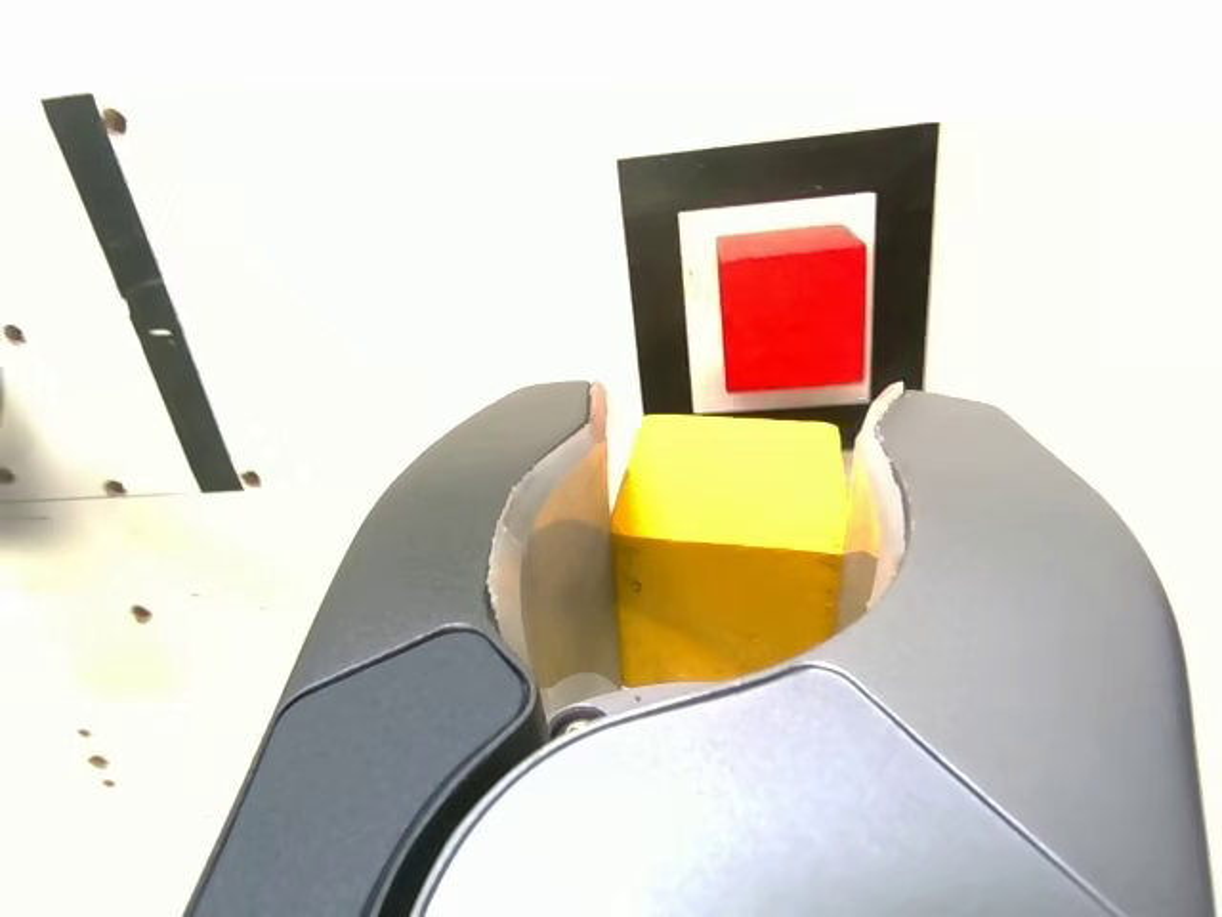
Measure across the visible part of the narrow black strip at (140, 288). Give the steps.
Real size ≈ 14.8 cm
Endpoints: (66, 97), (219, 489)
Size in the image = √((219 − 66)² + (489 − 97)²) = 421 px
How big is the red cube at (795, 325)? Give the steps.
Real size ≈ 4.8 cm
Endpoints: (790, 230), (799, 386)
Size in the image = √((799 − 790)² + (386 − 230)²) = 156 px
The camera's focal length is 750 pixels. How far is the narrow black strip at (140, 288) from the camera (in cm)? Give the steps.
Depth = focal length × real size / size in the image = 750 × 14.8 / 421 = 26.4 cm
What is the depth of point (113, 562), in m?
0.334
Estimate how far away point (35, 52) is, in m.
0.242
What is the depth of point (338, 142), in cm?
24.3
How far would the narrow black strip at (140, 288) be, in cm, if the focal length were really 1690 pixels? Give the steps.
Depth = focal length × real size / size in the image = 1690 × 14.8 / 421 = 59.4 cm
